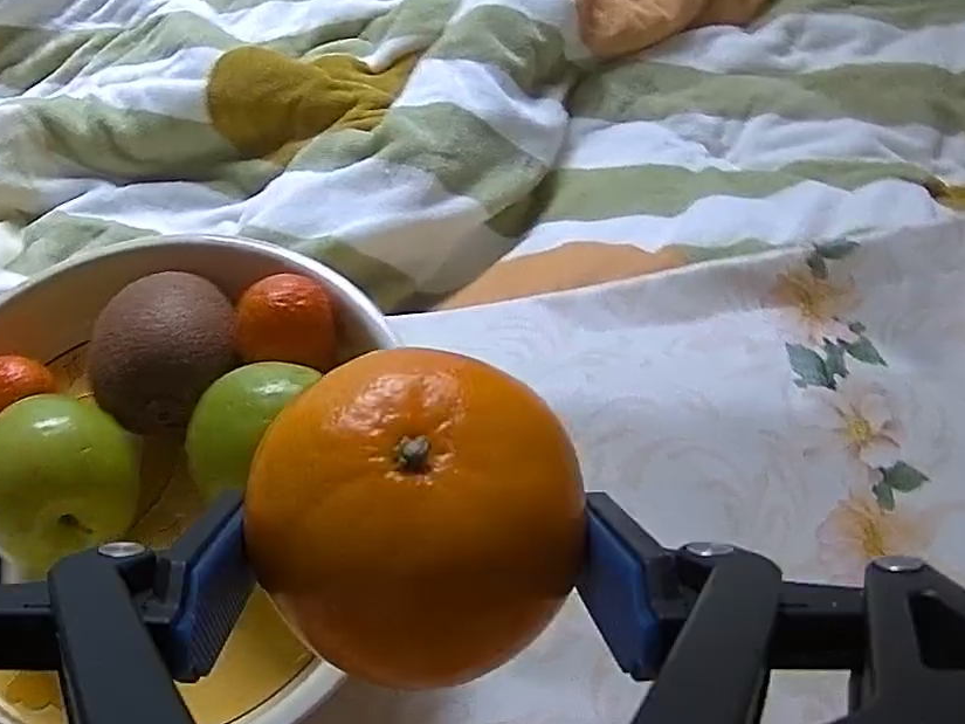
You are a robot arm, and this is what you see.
Prompt: A lid slides in horizontally and hides the kiwi only after hiding the big orange located at <419, 492>. From which side of the image does it enter: right or left?
Response: right

Prompt: A tool is carried from the kiwi straight over to the big orange located at <419, 492>. Does it head right or left in the picture?
Response: right

Prompt: If the kiwi were put where the big orange located at <419, 492> is and the big orange located at <419, 492> where the kiwi is, would the big orange located at <419, 492> be moving away from the camera?
Response: yes

